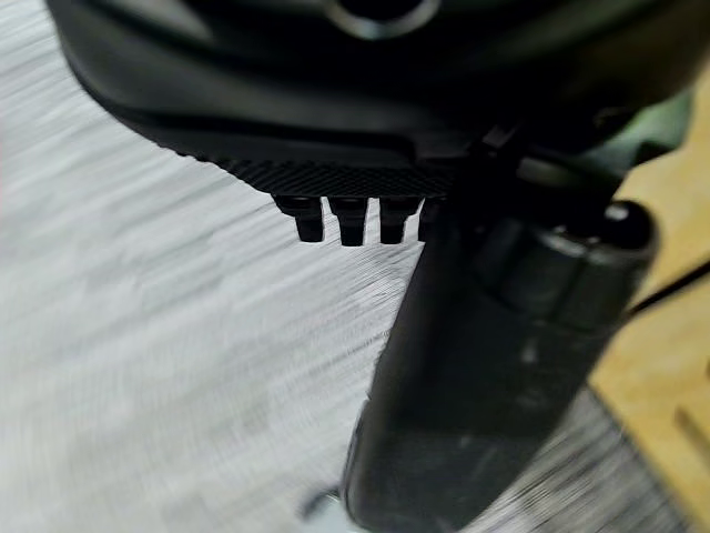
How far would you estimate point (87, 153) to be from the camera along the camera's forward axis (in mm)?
869

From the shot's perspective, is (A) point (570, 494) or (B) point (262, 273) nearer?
(A) point (570, 494)

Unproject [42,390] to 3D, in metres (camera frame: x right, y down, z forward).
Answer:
(-0.585, 0.198, 0.589)

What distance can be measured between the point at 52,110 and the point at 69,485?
102.8 centimetres

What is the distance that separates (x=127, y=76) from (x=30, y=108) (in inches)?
55.96

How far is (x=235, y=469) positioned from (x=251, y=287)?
32.0 cm

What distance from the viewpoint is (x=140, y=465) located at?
53.3cm

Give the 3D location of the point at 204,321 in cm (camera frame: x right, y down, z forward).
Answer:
(-32.0, 8.1, 64.2)

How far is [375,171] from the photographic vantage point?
6.7 centimetres

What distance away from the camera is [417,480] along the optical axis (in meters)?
0.073

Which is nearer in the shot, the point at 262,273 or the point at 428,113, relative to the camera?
the point at 428,113

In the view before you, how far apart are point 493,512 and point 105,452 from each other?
0.616 metres

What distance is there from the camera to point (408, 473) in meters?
0.073

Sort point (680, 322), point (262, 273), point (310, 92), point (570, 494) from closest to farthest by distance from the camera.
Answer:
1. point (310, 92)
2. point (680, 322)
3. point (570, 494)
4. point (262, 273)

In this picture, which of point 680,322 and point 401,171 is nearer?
point 401,171

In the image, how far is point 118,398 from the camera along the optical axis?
58.1 centimetres

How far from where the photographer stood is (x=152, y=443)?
548 millimetres

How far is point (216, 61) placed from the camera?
43mm

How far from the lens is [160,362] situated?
1.993ft

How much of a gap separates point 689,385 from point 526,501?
11.28 inches

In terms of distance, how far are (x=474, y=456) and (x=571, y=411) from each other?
2.003 ft

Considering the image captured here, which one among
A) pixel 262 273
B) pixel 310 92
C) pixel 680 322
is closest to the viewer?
pixel 310 92

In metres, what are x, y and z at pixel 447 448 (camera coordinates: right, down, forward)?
(0.014, 0.032, 0.063)
